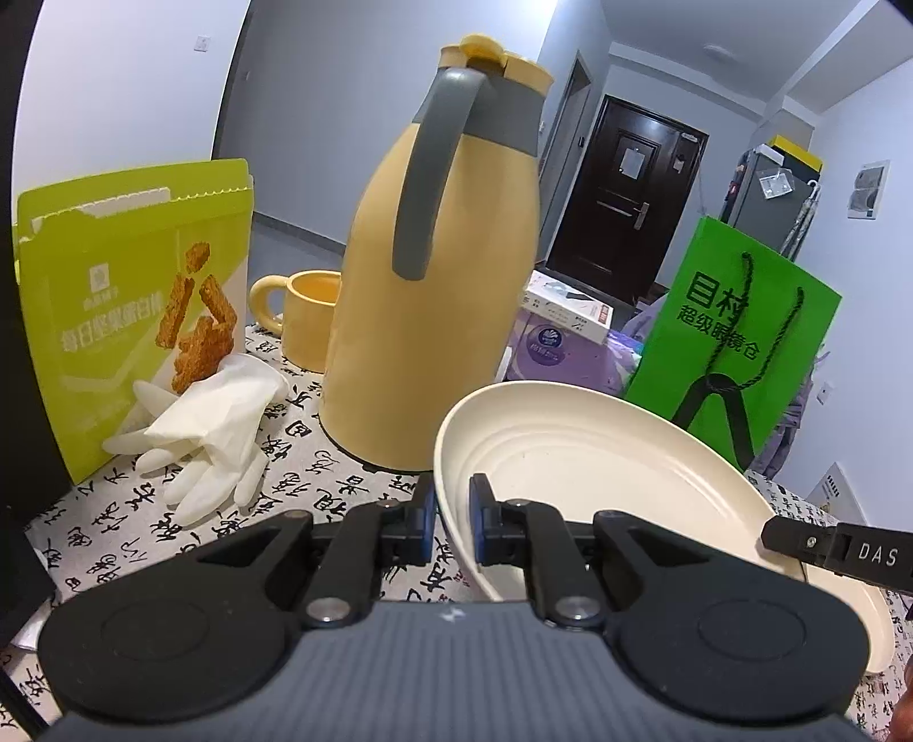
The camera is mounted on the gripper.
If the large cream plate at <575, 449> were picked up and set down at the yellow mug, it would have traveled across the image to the left.
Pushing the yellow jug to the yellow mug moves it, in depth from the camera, farther
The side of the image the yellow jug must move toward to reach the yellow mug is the left.
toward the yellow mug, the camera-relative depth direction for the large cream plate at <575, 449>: farther
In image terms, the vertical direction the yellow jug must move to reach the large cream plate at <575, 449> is down.
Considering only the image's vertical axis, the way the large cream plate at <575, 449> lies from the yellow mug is down.
